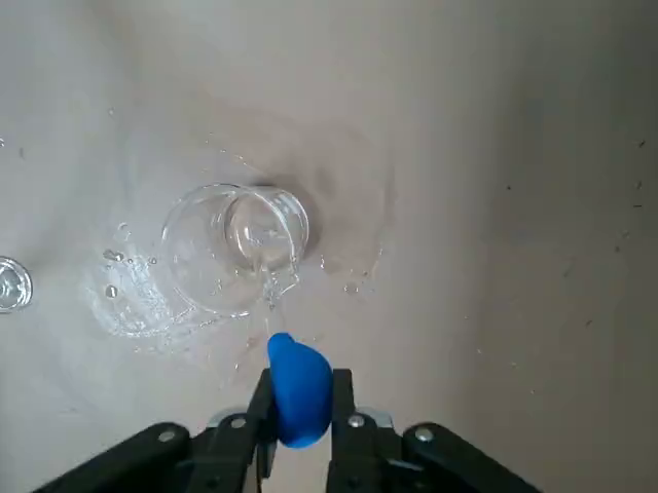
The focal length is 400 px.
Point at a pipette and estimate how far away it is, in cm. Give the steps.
Position in the image: (299, 390)
Edge pixels: (297, 342), (309, 445)
Span in the image = √((309 − 297)² + (445 − 342)²) = 104 px
True span ≈ 3.4 cm
Distance from the camera = focal length × true span / span in the image = 400 × 3.4 / 104 = 13.1 cm
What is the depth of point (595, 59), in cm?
34.7
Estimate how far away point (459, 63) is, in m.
0.353
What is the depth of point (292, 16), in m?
0.353
